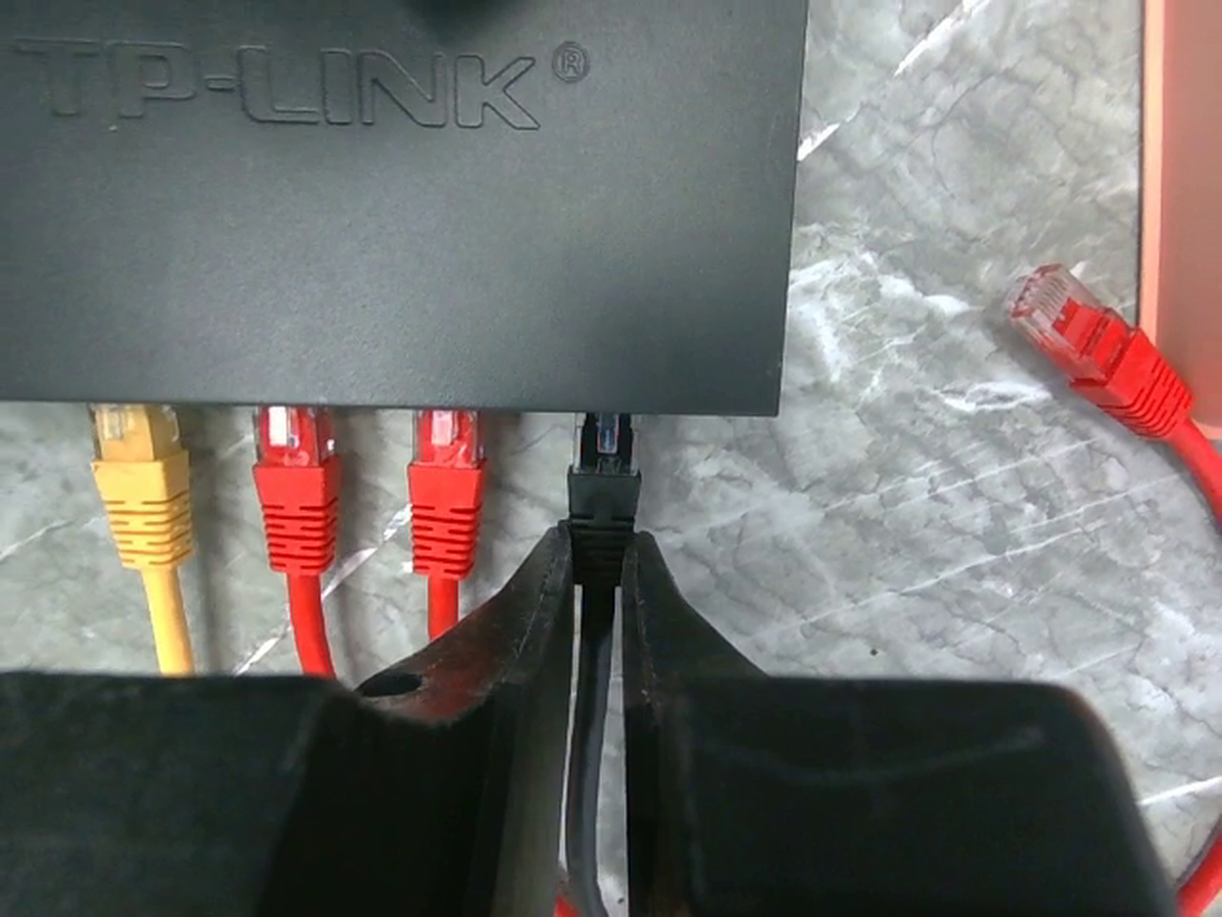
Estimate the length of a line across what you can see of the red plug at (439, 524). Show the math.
Actual size ~ 1.2 cm
Opposite edges: (413, 524), (478, 524)
Apparent size = 478 - 413 = 65 px
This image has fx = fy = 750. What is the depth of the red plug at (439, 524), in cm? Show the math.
Distance = focal length * actual size / apparent size = 750 * 1.2 / 65 = 13.8 cm
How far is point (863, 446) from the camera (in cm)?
15.6
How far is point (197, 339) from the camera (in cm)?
12.0
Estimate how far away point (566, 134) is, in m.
0.114
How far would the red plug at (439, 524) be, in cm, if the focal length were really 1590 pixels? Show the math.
Distance = focal length * actual size / apparent size = 1590 * 1.2 / 65 = 29.4 cm
